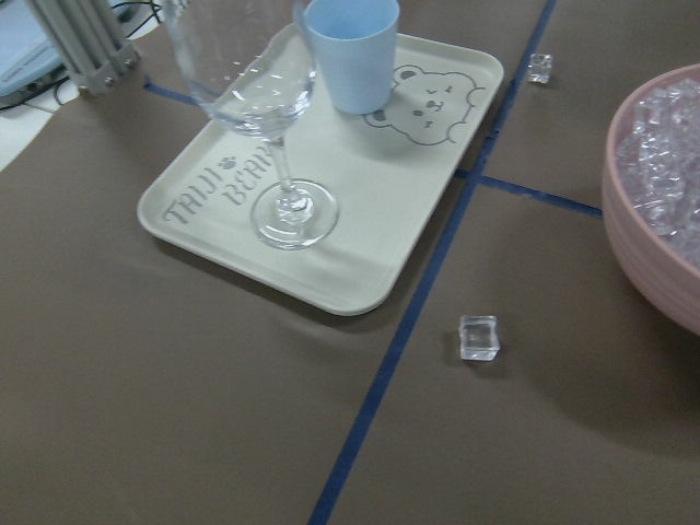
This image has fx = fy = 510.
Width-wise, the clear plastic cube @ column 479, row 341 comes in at 26 mm.
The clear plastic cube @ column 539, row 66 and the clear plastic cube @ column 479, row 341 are 307 mm apart.
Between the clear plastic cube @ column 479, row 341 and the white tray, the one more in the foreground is the clear plastic cube.
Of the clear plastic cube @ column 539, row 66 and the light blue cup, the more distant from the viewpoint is the clear plastic cube.
